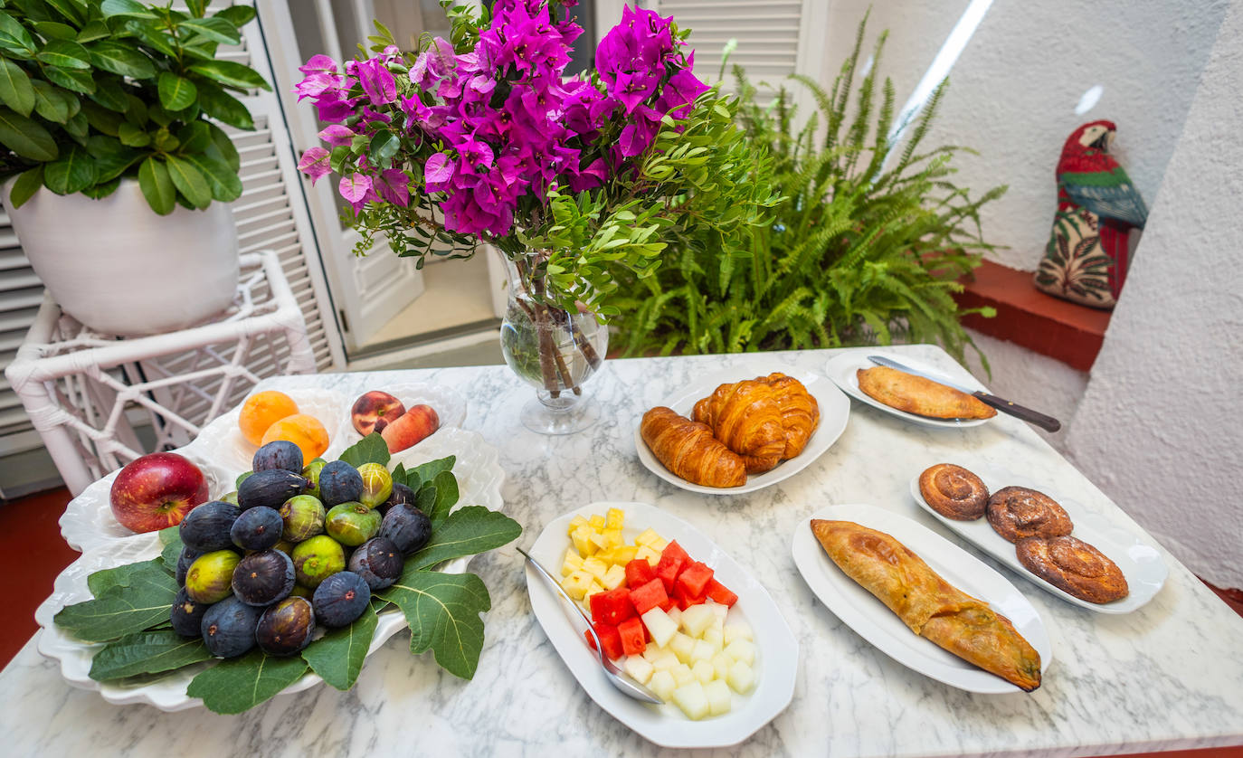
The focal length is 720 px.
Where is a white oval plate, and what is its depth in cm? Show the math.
Location: (668, 714)
Endpoints: (534, 544), (784, 708)
Span in pixels = √((784 − 534)² + (708 − 544)²) = 299 px
True span ≈ 23.4 cm
Depth = focal length × true span / span in pixels = 720 × 23.4 / 299 = 56.3 cm
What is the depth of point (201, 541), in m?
0.530
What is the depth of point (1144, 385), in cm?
118.6
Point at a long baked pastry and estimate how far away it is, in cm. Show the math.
Location: (929, 601)
Endpoints: (811, 519), (1038, 678)
Span in pixels = √((1038 − 811)² + (678 − 519)²) = 277 px
True span ≈ 22.5 cm
Depth = focal length × true span / span in pixels = 720 × 22.5 / 277 = 58.5 cm
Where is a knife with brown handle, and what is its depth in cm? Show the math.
Location: (977, 393)
Endpoints: (868, 355), (1059, 428)
Span in pixels = √((1059 − 868)² + (428 − 355)²) = 204 px
True span ≈ 23.0 cm
Depth = focal length × true span / span in pixels = 720 × 23.0 / 204 = 81.2 cm
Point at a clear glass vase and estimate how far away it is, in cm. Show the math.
Location: (551, 356)
Endpoints: (521, 261), (574, 431)
Span in pixels = √((574 − 521)² + (431 − 261)²) = 178 px
True span ≈ 19.1 cm
Depth = focal length × true span / span in pixels = 720 × 19.1 / 178 = 77.3 cm
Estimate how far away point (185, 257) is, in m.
0.980
